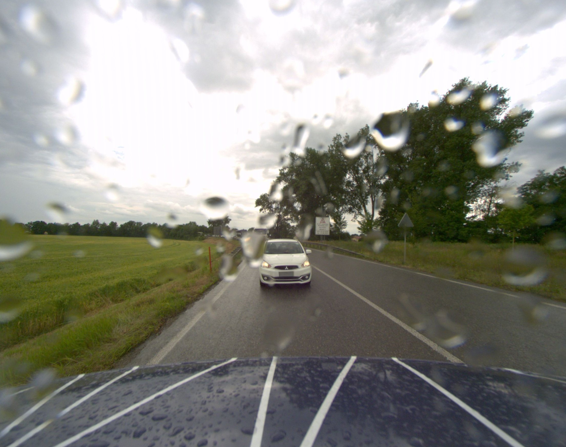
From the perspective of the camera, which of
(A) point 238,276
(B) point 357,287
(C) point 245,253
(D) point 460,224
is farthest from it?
(D) point 460,224

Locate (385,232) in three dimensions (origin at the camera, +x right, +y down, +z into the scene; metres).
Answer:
(25.03, 2.39, 57.59)

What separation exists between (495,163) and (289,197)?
47.0 meters

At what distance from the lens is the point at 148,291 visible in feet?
33.0

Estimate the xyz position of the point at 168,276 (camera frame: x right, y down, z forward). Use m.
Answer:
(-6.74, 3.14, 13.25)

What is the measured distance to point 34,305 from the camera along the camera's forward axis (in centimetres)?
678

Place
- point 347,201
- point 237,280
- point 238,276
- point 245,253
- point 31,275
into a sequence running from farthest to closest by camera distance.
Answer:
point 347,201 → point 245,253 → point 31,275 → point 238,276 → point 237,280

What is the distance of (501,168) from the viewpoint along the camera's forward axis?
37.8 metres

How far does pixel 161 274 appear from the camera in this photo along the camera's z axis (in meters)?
13.0

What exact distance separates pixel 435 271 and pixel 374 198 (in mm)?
57824

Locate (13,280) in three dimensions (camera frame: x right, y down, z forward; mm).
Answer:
(-13759, 2913, 11217)

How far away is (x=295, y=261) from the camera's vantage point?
24.7ft

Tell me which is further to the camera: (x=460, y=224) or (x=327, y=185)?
(x=327, y=185)

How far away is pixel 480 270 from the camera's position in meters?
10.8

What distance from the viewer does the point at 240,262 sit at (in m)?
14.8

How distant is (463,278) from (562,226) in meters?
35.5

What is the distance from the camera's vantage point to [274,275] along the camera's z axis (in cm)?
664

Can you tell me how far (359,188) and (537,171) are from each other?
29.6m

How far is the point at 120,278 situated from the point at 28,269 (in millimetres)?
8897

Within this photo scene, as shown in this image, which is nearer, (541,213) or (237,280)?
(237,280)

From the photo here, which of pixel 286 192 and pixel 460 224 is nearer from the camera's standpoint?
pixel 460 224

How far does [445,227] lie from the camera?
3943 centimetres

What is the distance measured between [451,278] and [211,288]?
8575 millimetres
